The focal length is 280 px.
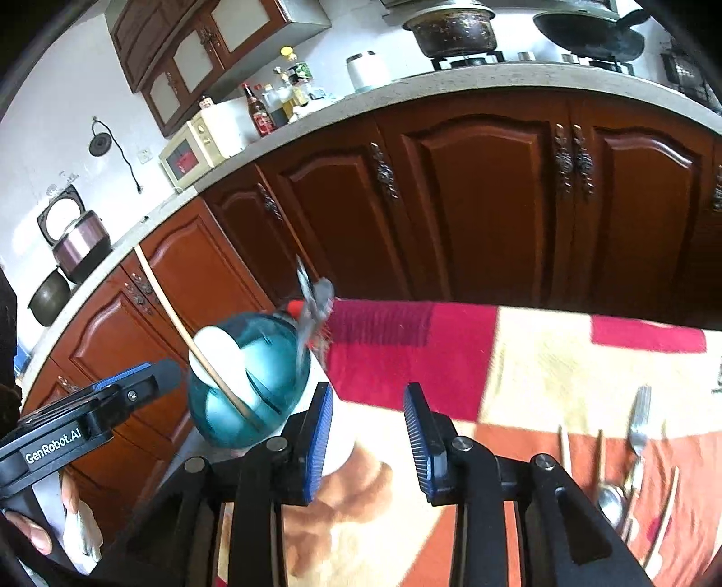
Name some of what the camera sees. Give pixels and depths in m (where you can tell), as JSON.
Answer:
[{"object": "white spoon", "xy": [221, 356], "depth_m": 0.229}, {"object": "fork", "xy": [638, 433]}, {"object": "table", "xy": [541, 356], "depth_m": 0.211}]

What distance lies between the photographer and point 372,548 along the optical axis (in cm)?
18.0

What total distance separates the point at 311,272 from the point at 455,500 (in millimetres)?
976

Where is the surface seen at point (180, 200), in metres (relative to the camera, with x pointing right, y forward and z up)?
(-0.702, 0.824, 0.459)

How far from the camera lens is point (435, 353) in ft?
0.876

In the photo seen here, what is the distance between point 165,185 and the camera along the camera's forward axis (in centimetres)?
113.5

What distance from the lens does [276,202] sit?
0.787m

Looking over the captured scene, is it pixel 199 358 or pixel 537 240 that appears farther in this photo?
pixel 537 240

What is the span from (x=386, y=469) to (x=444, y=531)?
8.2cm

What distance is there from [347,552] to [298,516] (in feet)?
0.212

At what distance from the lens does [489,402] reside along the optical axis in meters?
0.229

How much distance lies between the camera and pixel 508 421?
0.709 feet

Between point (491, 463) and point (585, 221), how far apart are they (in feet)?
2.041

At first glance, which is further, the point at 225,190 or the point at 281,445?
the point at 225,190

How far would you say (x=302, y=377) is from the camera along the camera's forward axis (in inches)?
7.60

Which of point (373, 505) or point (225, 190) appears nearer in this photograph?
point (373, 505)

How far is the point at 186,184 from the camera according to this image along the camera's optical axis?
1.104 metres

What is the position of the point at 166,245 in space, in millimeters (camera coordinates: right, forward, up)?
(-734, 821, 278)
